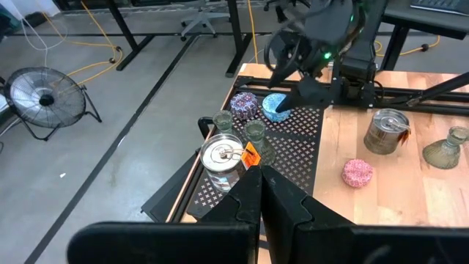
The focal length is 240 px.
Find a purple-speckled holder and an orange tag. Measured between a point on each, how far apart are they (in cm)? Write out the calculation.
Purple-speckled holder: at (243, 103), depth ≈ 54.3 cm
Orange tag: at (250, 157), depth ≈ 40.8 cm
Gap across the image ≈ 11.1 cm
Depth gap = 54.3 − 40.8 = 13.5 cm
Total distance = √(gap across the image² + depth gap²) = √(11.1² + 13.5²) = 17.5 cm
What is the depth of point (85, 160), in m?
1.882
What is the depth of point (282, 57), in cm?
41.5
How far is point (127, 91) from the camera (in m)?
2.399
